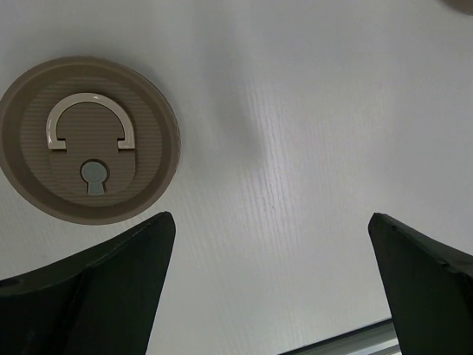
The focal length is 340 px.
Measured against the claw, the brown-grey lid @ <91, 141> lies left.
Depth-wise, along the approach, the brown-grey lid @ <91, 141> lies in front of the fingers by 84 millimeters.
